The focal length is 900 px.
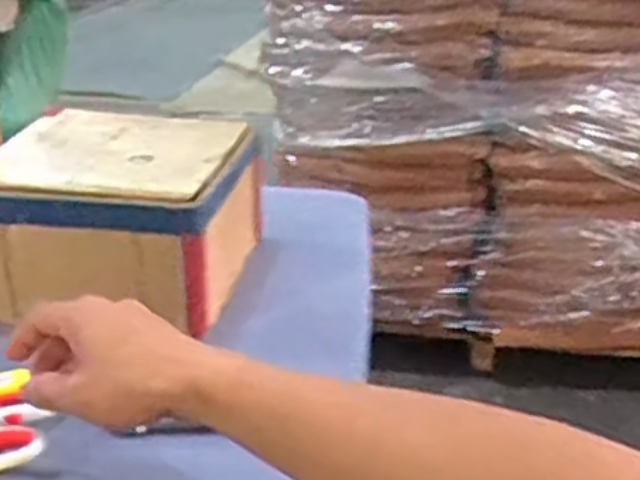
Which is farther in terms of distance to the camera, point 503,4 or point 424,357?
point 424,357

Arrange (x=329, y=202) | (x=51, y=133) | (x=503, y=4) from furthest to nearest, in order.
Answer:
(x=503, y=4) → (x=329, y=202) → (x=51, y=133)

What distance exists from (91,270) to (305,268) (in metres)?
0.241

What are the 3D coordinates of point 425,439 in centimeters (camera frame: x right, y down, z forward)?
(4.7, 8.9, 40.0)

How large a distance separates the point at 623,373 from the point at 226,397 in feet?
5.635

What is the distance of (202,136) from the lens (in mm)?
814

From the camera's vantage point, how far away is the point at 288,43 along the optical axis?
1.812 m

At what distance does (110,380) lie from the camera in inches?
18.96

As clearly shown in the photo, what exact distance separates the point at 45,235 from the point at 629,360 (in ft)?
5.168

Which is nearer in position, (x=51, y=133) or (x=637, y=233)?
(x=51, y=133)

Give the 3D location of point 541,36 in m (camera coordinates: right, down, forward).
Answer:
(0.423, -0.390, 1.734)

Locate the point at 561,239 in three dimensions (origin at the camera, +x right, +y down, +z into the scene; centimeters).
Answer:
(50.3, -0.1, 188.8)

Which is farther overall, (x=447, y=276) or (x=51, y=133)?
(x=447, y=276)

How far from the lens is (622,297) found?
1900 millimetres

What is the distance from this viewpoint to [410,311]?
2012 mm

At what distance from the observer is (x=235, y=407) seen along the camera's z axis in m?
0.453

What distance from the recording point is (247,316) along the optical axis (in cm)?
90.7

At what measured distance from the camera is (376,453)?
41.0 centimetres

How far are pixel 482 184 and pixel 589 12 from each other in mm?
398

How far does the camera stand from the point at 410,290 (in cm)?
197.9

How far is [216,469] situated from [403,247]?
1.378 metres

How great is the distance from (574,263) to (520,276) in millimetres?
112

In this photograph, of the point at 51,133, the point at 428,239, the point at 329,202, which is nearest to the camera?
the point at 51,133
